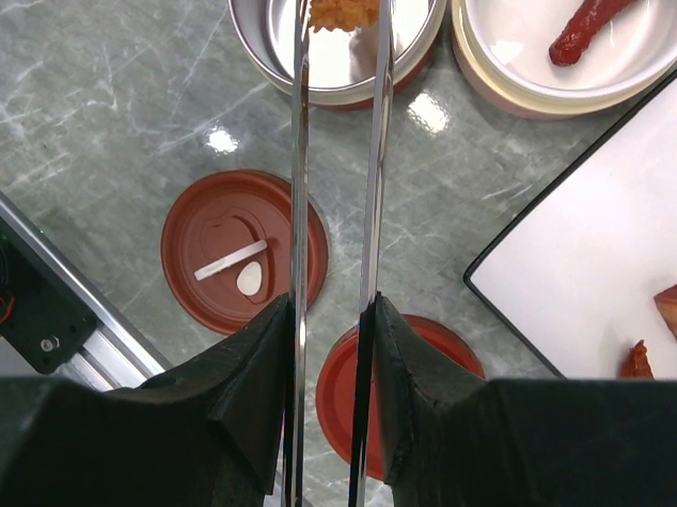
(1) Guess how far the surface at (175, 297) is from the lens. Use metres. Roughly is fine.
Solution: 0.29
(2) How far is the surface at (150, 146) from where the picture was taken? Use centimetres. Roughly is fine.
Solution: 30
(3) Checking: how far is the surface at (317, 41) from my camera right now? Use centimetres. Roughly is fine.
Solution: 26
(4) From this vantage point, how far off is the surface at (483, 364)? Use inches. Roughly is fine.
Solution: 11
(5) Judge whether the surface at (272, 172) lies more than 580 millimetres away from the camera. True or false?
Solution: false
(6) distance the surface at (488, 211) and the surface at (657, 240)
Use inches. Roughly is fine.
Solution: 4
